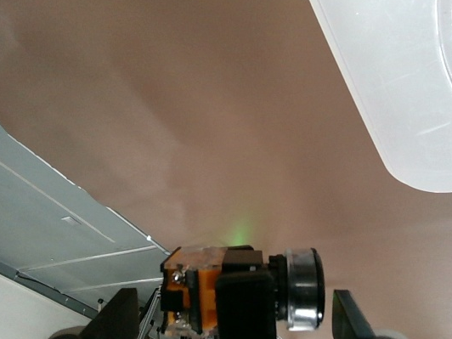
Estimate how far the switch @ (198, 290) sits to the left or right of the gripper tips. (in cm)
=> left 2.2cm
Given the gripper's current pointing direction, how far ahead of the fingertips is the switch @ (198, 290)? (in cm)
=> 2.0cm
